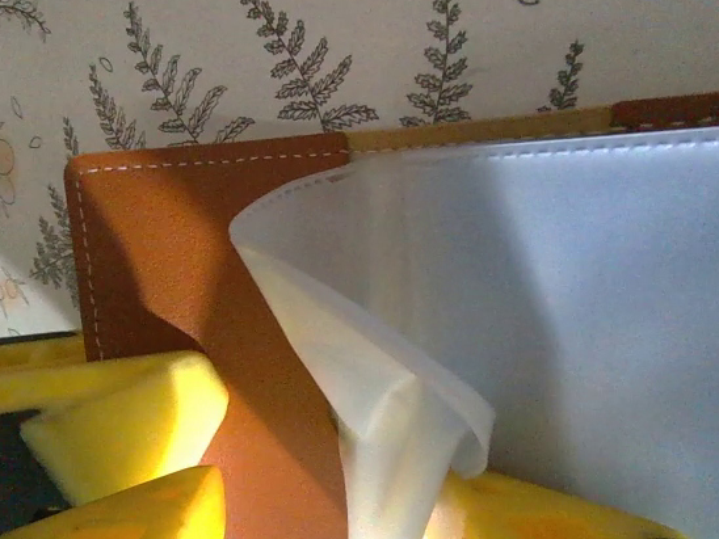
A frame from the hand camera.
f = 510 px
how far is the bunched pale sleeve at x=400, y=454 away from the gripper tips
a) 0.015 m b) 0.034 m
a)
